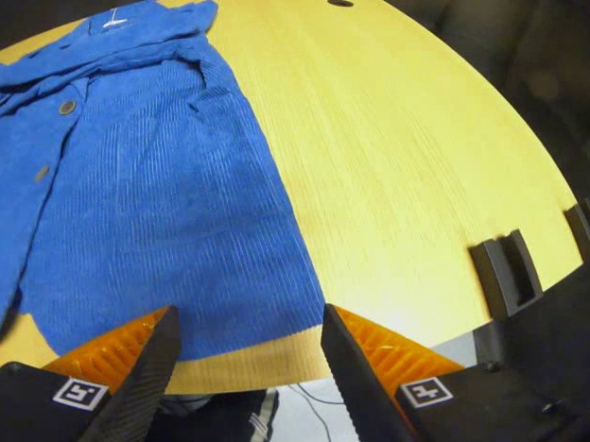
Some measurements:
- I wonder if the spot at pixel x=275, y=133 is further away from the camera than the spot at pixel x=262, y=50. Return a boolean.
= False
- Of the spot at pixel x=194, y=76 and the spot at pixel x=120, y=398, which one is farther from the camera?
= spot at pixel x=194, y=76
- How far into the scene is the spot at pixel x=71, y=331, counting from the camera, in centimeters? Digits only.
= 15.6
